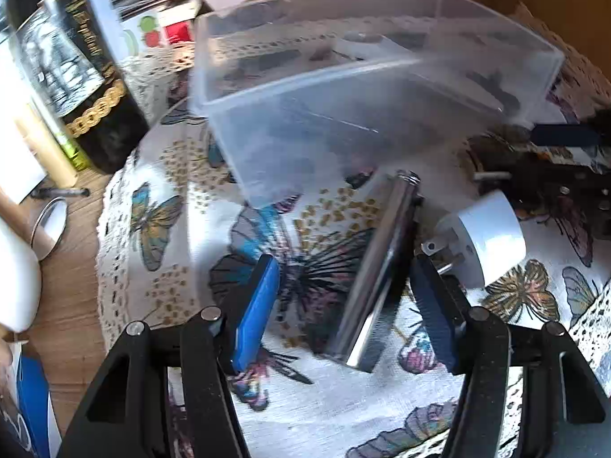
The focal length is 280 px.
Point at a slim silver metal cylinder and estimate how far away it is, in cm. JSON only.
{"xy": [365, 300], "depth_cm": 11.0}
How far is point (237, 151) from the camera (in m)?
0.11
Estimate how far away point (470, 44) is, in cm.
23.7
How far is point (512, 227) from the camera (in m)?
0.10
